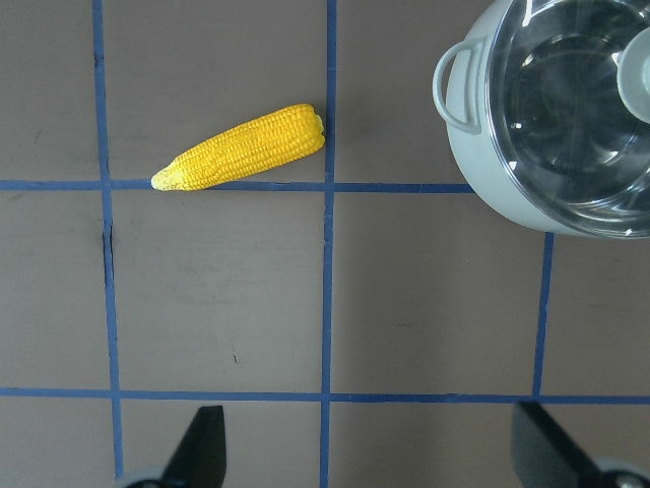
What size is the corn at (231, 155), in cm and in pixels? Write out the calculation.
Real size ≈ 18.5 cm
Opposite edges: (151, 185), (321, 122)
Size in pixels = √((321 − 151)² + (185 − 122)²) = 181 px
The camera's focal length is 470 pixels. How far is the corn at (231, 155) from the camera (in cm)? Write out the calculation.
Distance = focal length × real size ÷ size in pixels = 470 × 18.5 ÷ 181 = 48.0 cm
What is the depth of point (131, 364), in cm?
53.3
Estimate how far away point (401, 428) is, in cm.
54.3
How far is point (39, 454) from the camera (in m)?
0.549
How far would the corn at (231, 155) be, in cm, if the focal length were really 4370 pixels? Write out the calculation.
Distance = focal length × real size ÷ size in pixels = 4370 × 18.5 ÷ 181 = 446.7 cm
